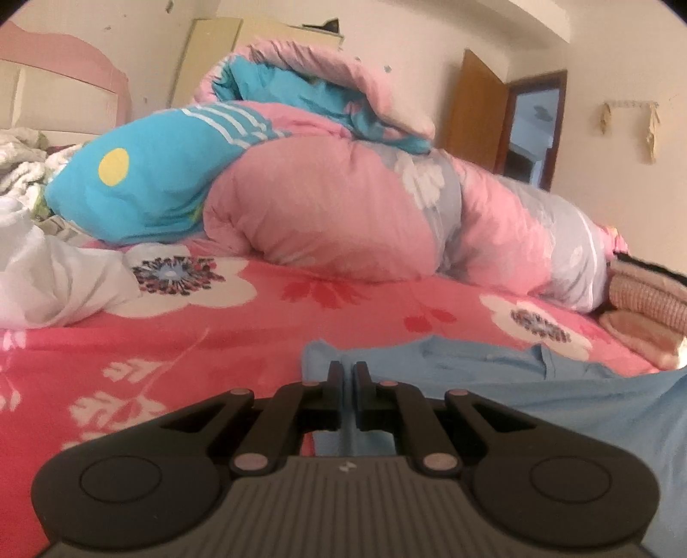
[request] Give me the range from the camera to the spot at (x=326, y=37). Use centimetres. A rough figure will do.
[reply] It's about 162 centimetres away.
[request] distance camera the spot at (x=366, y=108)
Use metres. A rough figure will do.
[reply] 0.57 metres or so.
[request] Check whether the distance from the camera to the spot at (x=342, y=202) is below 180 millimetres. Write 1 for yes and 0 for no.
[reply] 0
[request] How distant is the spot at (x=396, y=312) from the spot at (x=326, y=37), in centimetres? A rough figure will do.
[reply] The distance is about 210 centimetres.
